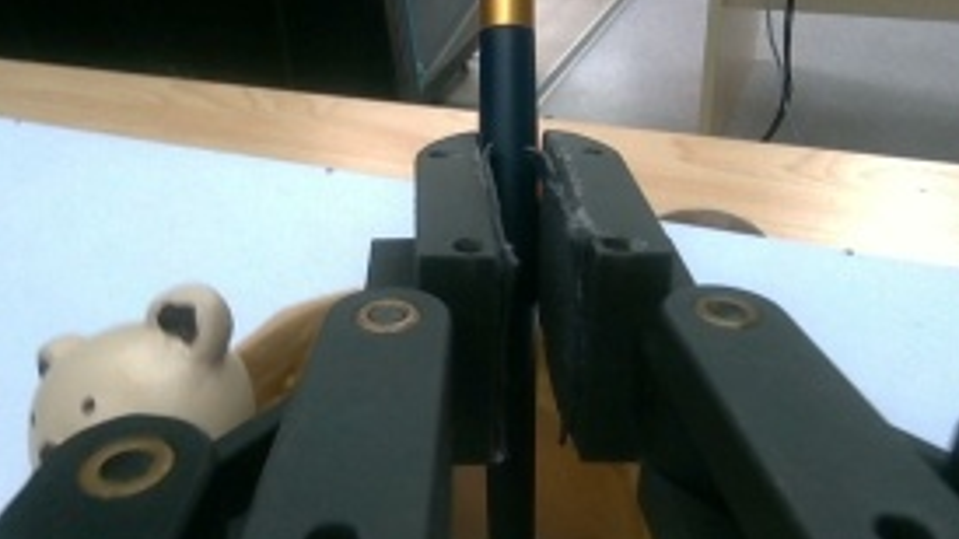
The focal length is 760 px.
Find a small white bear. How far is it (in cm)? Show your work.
Pixel: (155, 369)
Endpoints: (40, 385), (237, 354)
Span in the image = √((237 - 40)² + (385 - 354)²) = 199 px
True span ≈ 2.4 cm
Depth = focal length · true span / span in the image = 760 · 2.4 / 199 = 9.2 cm
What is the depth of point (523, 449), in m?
0.098
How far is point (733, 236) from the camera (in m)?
0.263
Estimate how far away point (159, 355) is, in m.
0.089
